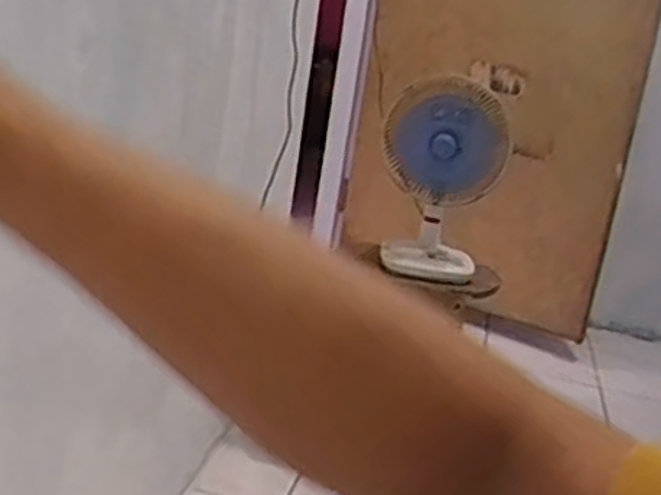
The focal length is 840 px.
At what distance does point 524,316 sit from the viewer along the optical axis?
2328mm

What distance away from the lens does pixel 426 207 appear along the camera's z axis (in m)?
1.526

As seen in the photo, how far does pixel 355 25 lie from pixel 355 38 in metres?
0.055

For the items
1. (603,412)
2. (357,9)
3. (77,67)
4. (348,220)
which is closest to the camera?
(77,67)

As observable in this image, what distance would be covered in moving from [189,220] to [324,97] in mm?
2386

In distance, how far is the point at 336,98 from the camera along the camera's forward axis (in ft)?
8.545

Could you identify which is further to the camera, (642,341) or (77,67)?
(642,341)

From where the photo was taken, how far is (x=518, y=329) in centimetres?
240.5

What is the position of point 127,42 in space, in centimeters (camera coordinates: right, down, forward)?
(-21.3, -21.5, 88.6)

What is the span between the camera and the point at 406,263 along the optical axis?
144.2 cm

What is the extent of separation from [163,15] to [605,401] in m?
1.592

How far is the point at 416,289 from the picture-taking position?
1451 mm

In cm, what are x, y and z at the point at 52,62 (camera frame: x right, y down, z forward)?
(-24.2, -16.1, 73.6)

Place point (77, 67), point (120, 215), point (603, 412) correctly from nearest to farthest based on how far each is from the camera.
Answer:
point (120, 215) < point (77, 67) < point (603, 412)

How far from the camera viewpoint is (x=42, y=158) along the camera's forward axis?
0.930 feet

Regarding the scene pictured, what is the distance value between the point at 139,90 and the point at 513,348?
160.3 centimetres

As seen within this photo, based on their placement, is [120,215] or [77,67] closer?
[120,215]

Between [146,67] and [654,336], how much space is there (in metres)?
2.007

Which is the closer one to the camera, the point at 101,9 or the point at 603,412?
the point at 101,9

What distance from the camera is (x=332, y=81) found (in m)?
2.640

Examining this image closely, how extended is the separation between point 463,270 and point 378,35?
1141 mm

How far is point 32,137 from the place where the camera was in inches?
11.05

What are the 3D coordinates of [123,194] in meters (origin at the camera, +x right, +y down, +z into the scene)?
(-0.071, -0.018, 0.291)
